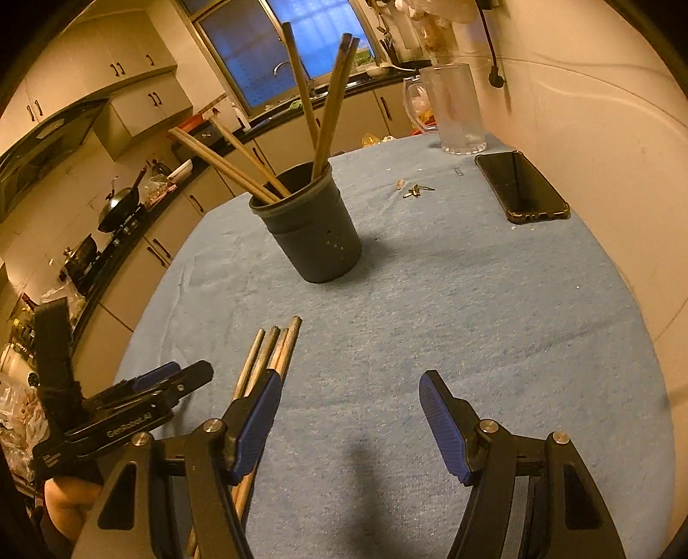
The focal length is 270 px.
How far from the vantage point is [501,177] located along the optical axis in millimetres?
261

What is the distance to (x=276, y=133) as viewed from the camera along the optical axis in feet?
4.021

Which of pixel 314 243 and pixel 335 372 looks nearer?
pixel 335 372

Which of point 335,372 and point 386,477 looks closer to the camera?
point 386,477

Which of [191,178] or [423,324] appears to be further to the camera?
[191,178]

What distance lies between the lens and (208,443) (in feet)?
0.204

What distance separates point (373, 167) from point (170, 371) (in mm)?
413

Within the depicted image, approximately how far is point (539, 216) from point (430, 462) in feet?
0.813

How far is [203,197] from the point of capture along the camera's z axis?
4.264 feet

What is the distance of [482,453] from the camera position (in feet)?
0.218

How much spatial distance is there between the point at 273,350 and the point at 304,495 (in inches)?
5.21

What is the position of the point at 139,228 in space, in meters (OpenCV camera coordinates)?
(-0.965, -0.348, 0.907)

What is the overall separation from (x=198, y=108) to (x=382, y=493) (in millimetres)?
2453

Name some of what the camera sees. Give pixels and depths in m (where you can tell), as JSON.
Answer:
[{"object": "glass mug", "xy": [456, 112]}, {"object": "phone", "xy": [523, 187], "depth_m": 0.237}]

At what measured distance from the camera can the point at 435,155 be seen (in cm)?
36.0

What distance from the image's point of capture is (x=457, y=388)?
0.157 meters

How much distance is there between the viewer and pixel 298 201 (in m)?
0.194

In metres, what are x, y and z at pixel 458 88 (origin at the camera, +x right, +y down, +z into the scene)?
(0.157, -0.308, 0.258)
